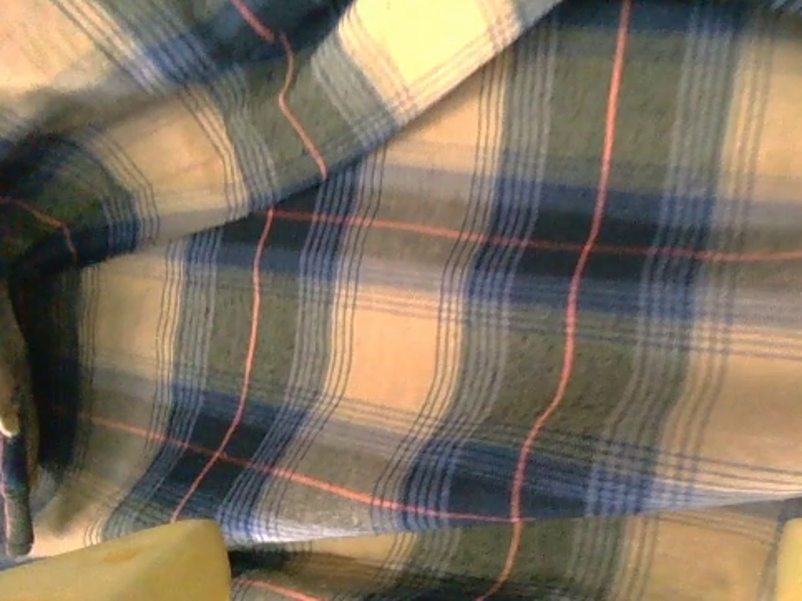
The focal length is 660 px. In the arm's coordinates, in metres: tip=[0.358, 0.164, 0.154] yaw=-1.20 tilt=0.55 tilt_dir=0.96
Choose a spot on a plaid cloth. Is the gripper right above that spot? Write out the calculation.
Plaid cloth: pixel (503, 256)
Going straight down, the gripper lands at: (615, 423)
Offset right in the picture ≈ -0.041 m
Offset up in the picture ≈ 0.052 m
Picture right, in the arm's axes = (cos(yaw), sin(yaw)) = (cos(-1.20), sin(-1.20)) = (0.362, -0.932)
Picture up, in the arm's axes = (-sin(yaw), cos(yaw)) = (0.932, 0.362)
Move = offset right * picture right + offset up * picture up = -0.041 * (0.362, -0.932) + 0.052 * (0.932, 0.362) = (0.034, 0.057) m
Target = tip + move = (0.358, 0.164) + (0.034, 0.057) = (0.392, 0.221) m
Length of the move = sqrt(0.034^2 + 0.057^2) = 0.066 m
Lined up (within 0.02 m)? 0.066 >= 0.02, so no
